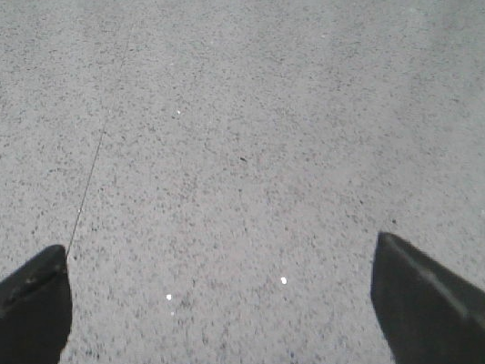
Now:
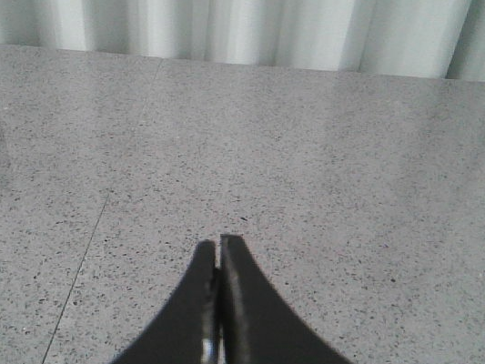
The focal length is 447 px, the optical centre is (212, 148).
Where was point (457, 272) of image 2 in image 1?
[459, 210]
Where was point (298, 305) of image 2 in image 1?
[298, 251]
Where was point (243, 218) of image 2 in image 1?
[242, 159]
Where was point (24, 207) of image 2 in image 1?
[14, 154]
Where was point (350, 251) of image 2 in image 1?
[352, 191]
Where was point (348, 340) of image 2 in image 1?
[346, 286]
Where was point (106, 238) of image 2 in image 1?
[102, 187]
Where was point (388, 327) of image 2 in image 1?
hidden
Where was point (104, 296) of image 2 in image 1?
[103, 249]
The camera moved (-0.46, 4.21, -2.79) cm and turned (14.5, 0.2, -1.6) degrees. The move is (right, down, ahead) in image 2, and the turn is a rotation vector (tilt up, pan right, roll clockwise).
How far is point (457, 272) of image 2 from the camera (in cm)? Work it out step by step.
Match in image 1: (459, 210)
Lens distortion: small
Corrected for the turn = (459, 210) rotated by (-14.5, -0.2, 1.6) degrees = (471, 340)
Disparity in y = 340 − 272 = 68 px
Pixels from centre = 340 − 148 = 192 px
Depth = (focal length × move down − pixels from centre × move ahead) / disparity = (447 × 4.21 − 192 × (-2.79)) / 68 = (1881.87 − (-535.68)) / 68 = 2417.55 / 68 = 35.6 cm
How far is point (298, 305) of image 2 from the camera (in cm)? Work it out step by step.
Match in image 1: (298, 251)
Lens distortion: small
Corrected for the turn = (298, 251) rotated by (-14.5, -0.2, 1.6) degrees = (300, 383)
Disparity in y = 383 − 305 = 78 px
Pixels from centre = 383 − 148 = 235 px
Depth = (focal length × move down − pixels from centre × move ahead) / disparity = (447 × 4.21 − 235 × (-2.79)) / 78 = (1881.87 − (-655.65)) / 78 = 2537.52 / 78 = 32.5 cm
